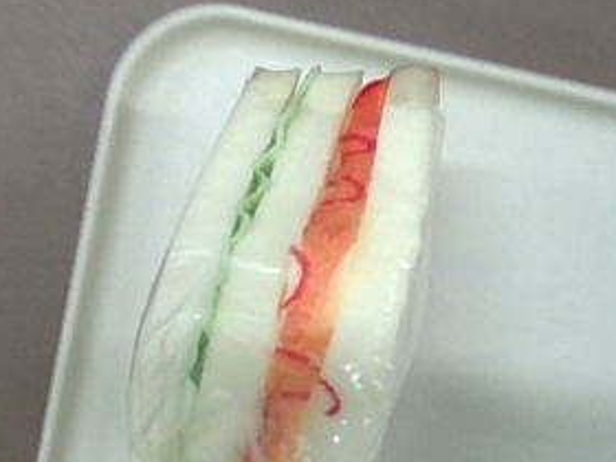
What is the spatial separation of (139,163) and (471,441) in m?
0.139

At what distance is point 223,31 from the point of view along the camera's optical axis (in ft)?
0.892

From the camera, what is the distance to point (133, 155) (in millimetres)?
274

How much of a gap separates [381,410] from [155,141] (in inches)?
5.78

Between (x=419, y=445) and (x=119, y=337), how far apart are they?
0.103 metres

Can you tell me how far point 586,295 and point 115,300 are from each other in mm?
151

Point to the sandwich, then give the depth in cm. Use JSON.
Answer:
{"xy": [291, 328], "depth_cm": 15.8}

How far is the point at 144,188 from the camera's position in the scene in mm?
274

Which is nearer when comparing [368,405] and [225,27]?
[368,405]

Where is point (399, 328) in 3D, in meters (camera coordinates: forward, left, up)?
(0.162, -0.017, -0.019)

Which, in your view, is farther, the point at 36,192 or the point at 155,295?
the point at 36,192

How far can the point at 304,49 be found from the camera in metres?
0.272

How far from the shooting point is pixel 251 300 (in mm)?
162

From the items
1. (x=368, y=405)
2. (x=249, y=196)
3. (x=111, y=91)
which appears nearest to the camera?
(x=368, y=405)

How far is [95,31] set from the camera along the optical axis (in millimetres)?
277

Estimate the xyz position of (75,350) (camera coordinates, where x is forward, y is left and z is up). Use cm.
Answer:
(27.3, 7.5, -3.9)

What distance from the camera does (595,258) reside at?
27.2 centimetres

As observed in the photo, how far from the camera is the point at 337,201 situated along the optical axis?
0.178 meters
